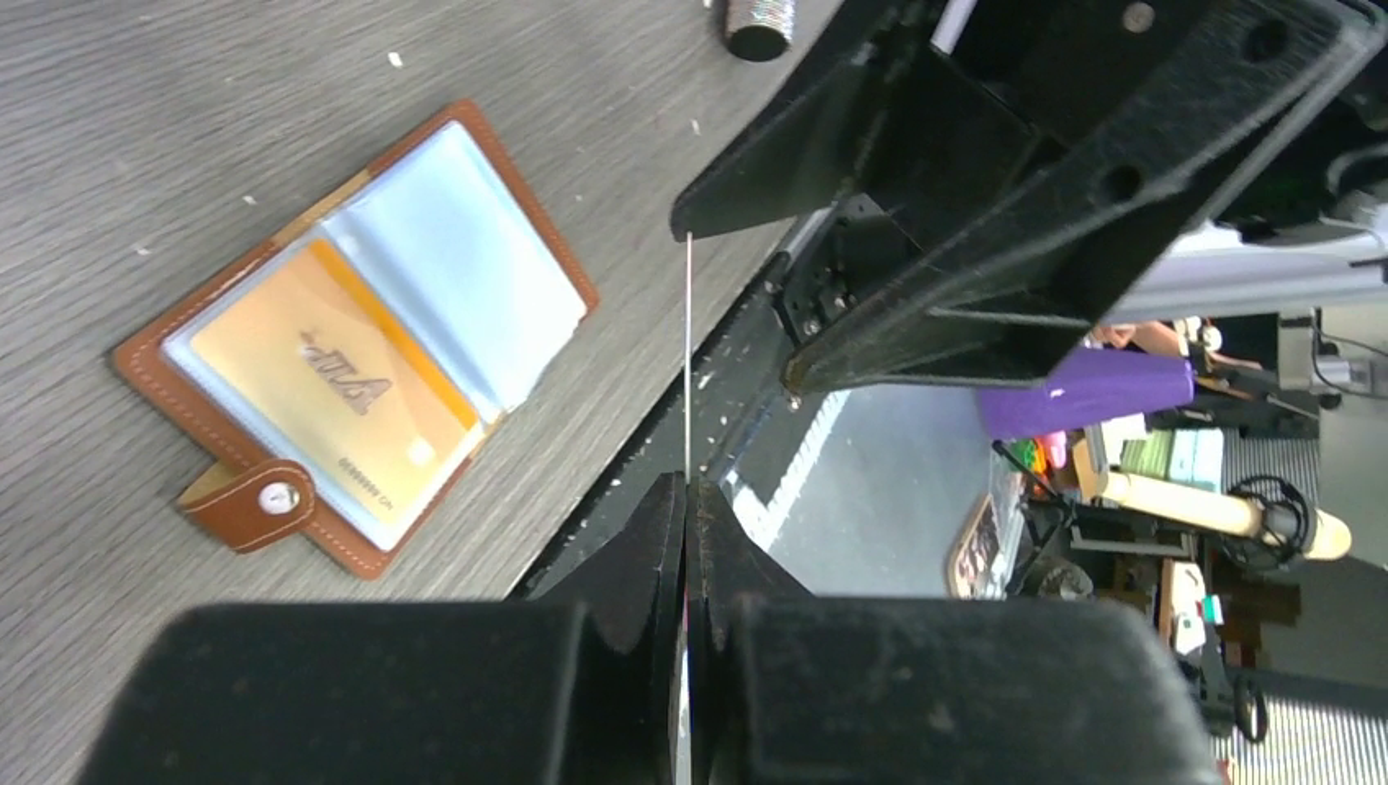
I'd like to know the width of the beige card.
5.2 cm.

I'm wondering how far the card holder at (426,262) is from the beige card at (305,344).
5.4 cm.

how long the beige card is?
8.8 cm.

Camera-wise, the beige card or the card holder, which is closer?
The beige card.

